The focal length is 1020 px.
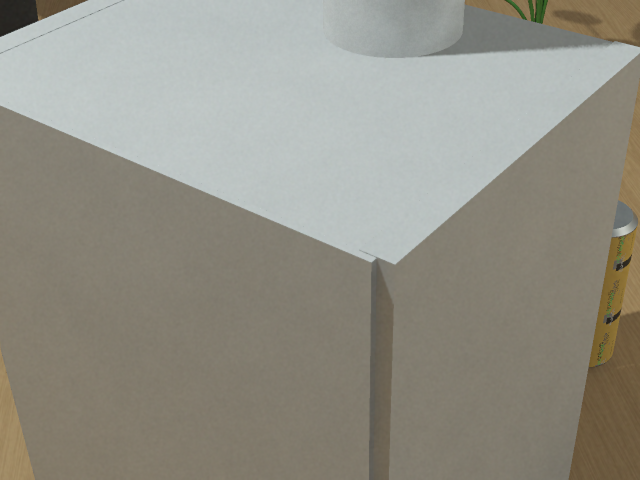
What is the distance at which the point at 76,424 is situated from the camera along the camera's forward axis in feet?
1.995

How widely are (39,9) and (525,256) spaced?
3.678 ft

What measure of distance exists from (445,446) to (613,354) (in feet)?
1.237

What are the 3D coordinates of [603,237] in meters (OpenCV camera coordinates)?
(0.162, -0.001, 0.581)

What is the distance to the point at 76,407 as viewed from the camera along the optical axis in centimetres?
59.7

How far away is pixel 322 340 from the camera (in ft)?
1.378

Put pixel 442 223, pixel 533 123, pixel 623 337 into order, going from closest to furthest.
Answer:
pixel 442 223 < pixel 533 123 < pixel 623 337

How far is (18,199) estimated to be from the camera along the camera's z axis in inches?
20.53

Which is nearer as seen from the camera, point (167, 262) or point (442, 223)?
point (442, 223)

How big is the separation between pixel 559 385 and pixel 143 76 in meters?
0.305

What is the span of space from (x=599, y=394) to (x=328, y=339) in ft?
1.412

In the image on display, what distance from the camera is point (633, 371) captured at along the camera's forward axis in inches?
31.64

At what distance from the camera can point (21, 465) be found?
73.5 cm

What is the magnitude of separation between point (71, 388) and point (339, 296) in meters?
0.251

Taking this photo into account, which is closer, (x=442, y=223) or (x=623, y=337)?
(x=442, y=223)

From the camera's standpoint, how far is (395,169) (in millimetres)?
433

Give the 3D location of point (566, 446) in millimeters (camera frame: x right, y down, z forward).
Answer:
(164, 137, 676)

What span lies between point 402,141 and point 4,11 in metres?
0.434

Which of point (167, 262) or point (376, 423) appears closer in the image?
point (376, 423)

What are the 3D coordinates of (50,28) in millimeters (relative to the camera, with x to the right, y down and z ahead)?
(-149, -117, 562)

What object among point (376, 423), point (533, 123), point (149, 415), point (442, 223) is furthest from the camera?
point (149, 415)

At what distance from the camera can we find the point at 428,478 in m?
0.484

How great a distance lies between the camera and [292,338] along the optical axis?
1.418 ft
